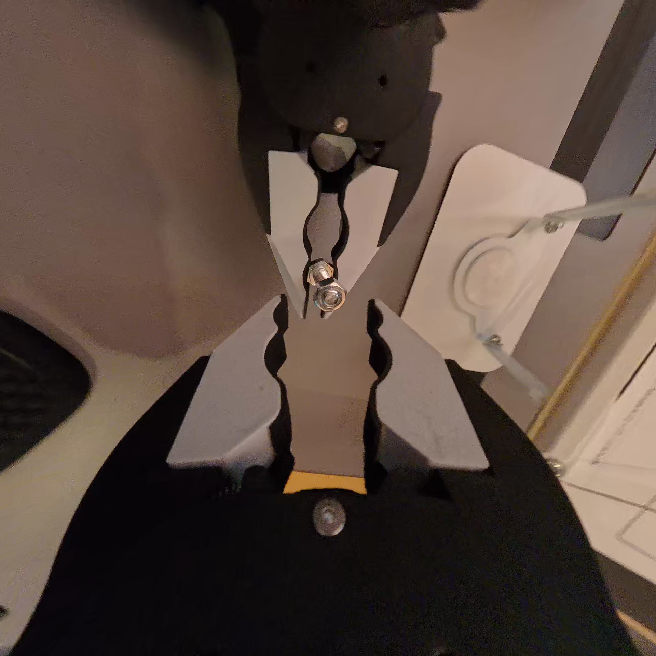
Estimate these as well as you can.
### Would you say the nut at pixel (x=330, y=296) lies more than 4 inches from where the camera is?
yes

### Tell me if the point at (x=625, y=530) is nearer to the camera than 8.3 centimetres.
no

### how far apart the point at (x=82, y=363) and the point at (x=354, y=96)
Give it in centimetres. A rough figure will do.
In the real scene, the point at (x=82, y=363) and the point at (x=354, y=96) are separated by 31 centimetres, point to point.

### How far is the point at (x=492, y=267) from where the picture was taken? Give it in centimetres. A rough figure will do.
From the lens, the point at (x=492, y=267) is about 30 centimetres away.

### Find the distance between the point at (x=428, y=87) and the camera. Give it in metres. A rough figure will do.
The point at (x=428, y=87) lies at roughly 0.12 metres from the camera.

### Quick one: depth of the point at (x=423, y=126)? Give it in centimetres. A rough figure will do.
In this image, the depth of the point at (x=423, y=126) is roughly 13 centimetres.

